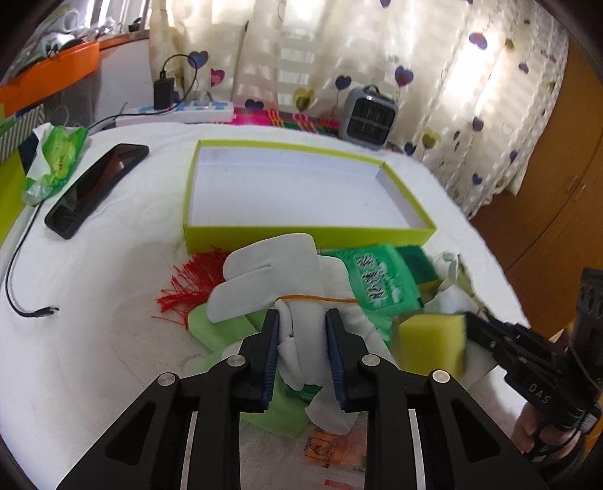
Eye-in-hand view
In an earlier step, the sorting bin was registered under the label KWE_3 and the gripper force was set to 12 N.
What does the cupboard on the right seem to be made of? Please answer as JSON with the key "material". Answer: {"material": "wood"}
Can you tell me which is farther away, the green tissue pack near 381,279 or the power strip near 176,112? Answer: the power strip
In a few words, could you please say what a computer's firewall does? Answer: Filters network traffic
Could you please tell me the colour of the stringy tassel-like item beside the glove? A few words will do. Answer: Bright red
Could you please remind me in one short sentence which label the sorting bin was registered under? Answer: The sorting bin was registered under the label KWE_3.
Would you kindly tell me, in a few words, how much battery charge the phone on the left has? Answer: Can't tell from the photo
